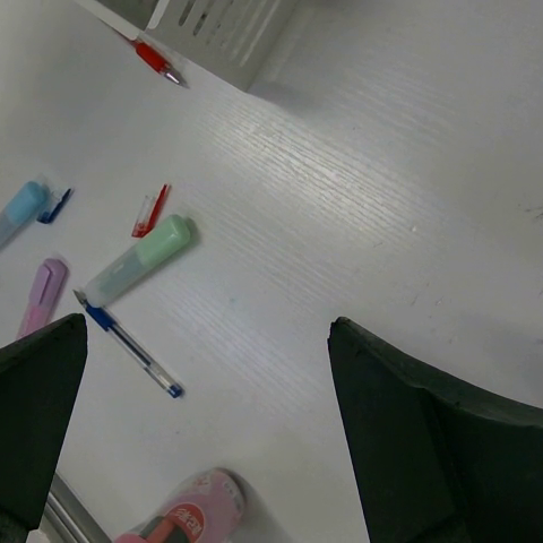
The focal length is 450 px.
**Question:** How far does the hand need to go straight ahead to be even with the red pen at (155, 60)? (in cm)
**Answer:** 25.5cm.

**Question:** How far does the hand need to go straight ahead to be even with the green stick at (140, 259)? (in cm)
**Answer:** 14.2cm.

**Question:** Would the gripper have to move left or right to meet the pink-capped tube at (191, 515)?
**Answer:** Left.

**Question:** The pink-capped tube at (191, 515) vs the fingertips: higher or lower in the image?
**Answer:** Lower.

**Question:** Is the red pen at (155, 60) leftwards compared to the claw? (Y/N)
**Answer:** Y.

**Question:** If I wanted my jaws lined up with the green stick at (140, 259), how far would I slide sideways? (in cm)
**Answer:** 5.8cm to the left.

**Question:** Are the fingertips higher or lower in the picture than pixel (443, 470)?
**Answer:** Higher.

